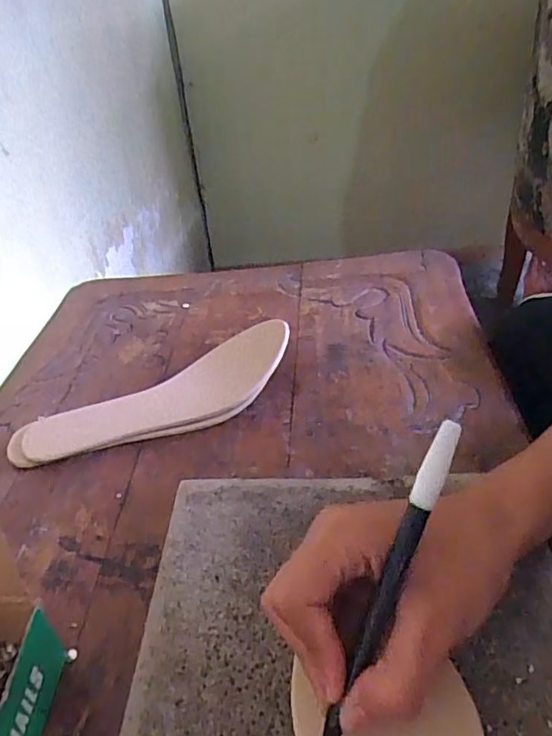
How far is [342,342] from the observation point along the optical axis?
507 mm

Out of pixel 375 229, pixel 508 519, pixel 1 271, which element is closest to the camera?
pixel 508 519

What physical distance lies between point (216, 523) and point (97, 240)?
542 millimetres

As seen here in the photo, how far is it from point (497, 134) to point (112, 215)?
1125mm

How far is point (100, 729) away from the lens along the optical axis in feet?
0.906

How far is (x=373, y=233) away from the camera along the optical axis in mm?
1665

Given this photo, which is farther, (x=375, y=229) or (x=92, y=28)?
(x=375, y=229)

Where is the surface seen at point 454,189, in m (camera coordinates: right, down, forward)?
(0.537, -0.538, 1.627)

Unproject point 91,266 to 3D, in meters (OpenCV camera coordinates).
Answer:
(-0.253, -0.139, 0.740)

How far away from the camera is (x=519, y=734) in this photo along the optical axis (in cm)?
24.1

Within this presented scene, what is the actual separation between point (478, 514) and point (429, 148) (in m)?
1.379

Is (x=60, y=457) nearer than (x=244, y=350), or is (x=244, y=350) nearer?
(x=60, y=457)

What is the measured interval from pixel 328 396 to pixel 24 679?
0.281 m

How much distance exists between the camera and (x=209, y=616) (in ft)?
0.976

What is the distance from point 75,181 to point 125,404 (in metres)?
0.375

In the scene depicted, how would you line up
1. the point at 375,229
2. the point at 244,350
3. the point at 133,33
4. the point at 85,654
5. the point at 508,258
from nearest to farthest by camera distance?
1. the point at 85,654
2. the point at 244,350
3. the point at 133,33
4. the point at 508,258
5. the point at 375,229

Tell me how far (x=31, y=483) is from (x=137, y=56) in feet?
2.369

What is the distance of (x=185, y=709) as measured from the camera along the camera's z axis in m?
0.262

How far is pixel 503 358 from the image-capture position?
45.6cm

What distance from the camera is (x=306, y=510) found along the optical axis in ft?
1.121

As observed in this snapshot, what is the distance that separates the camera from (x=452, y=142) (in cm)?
144.3

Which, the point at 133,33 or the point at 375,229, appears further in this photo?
the point at 375,229

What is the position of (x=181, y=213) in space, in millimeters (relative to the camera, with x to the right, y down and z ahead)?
(-207, -337, 1174)
